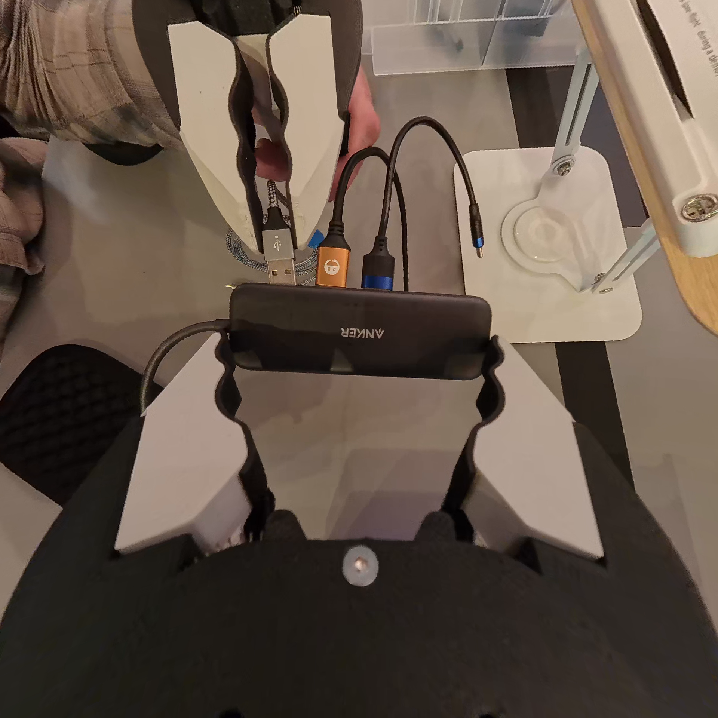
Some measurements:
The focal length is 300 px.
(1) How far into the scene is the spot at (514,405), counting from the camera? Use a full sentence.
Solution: Measured from the camera, the spot at (514,405) is 8.8 cm away.
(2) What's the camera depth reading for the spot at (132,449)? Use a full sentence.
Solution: Along the camera's viewing axis, the spot at (132,449) is 7.3 cm out.
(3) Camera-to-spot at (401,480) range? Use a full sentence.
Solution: The spot at (401,480) appears at a camera distance of 27.6 cm.
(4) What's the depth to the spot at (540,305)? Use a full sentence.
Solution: Seen from the camera, the spot at (540,305) lies at a depth of 30.2 cm.
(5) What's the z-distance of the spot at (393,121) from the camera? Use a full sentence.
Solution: From the viewpoint of this photo, the spot at (393,121) is 36.3 cm away.
